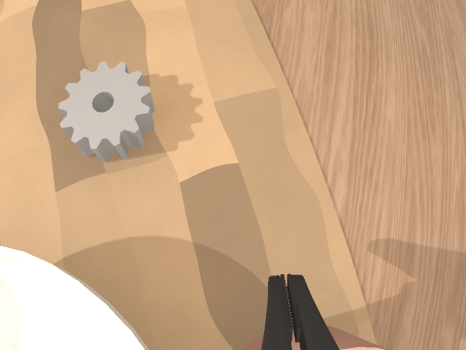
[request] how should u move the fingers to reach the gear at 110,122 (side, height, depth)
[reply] 7.3 cm left, 4.4 cm up, 5.0 cm forward.
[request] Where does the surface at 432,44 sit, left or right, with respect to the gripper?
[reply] Right.
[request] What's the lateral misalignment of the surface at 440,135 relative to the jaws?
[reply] 11.8 cm right.
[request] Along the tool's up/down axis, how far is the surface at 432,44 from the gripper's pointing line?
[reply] 9.8 cm up.
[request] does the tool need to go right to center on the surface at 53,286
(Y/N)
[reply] N.
